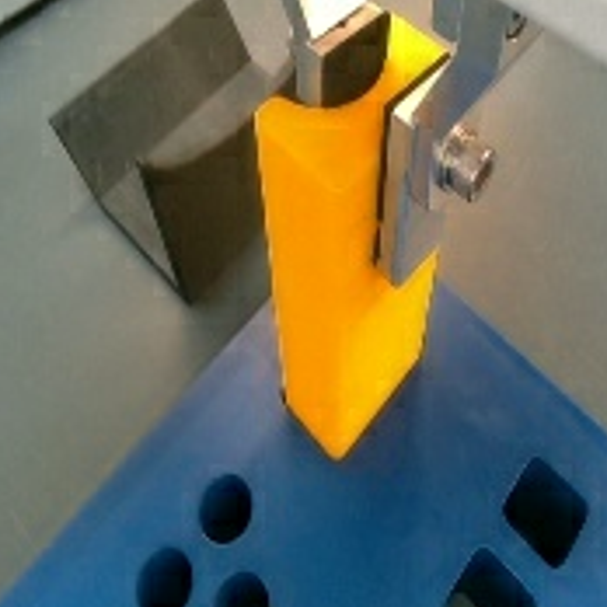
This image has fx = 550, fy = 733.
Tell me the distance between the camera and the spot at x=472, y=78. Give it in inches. Roughly 3.9 inches.
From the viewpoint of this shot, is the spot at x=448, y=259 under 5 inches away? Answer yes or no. No.
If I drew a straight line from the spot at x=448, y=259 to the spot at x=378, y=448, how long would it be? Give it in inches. Roughly 4.7 inches.
